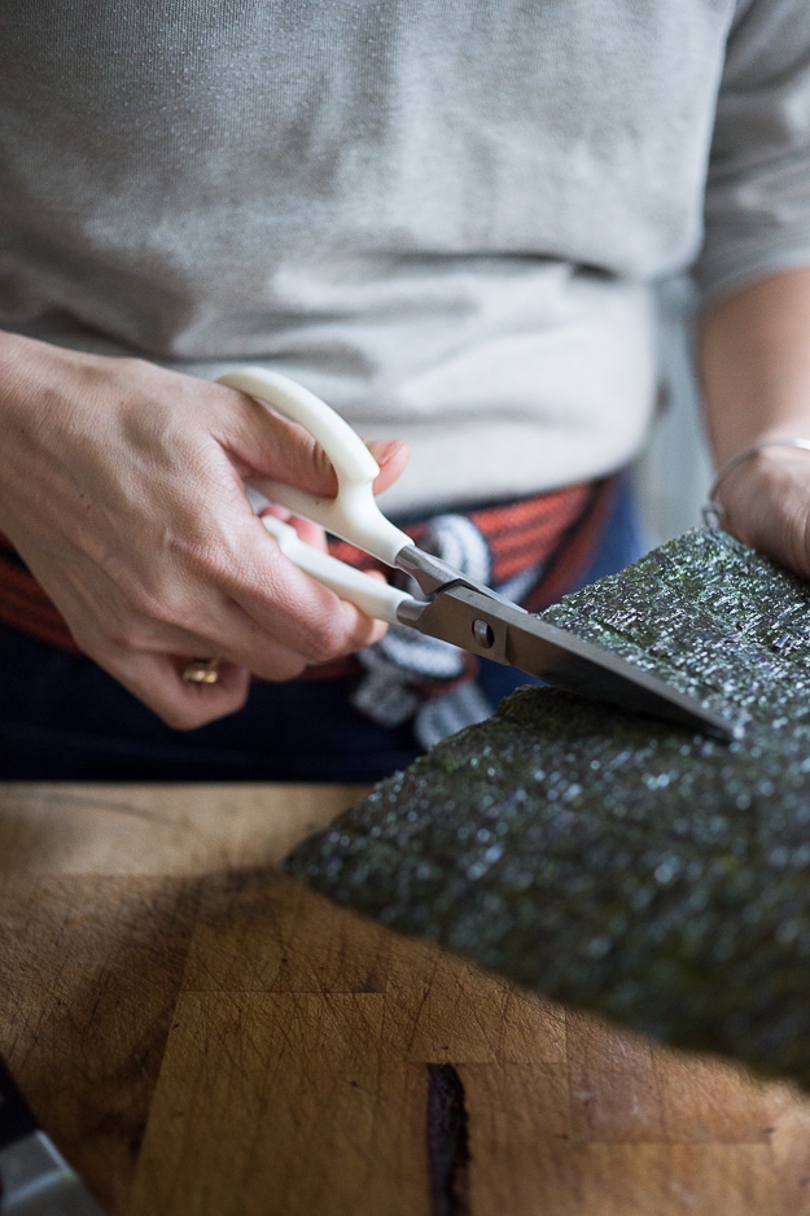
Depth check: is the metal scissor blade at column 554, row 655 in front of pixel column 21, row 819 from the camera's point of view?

yes

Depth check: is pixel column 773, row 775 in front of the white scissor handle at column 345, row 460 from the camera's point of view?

yes

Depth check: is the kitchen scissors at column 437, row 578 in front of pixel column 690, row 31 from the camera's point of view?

yes

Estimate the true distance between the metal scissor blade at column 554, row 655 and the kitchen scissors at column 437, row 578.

50 millimetres

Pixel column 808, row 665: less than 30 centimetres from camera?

no

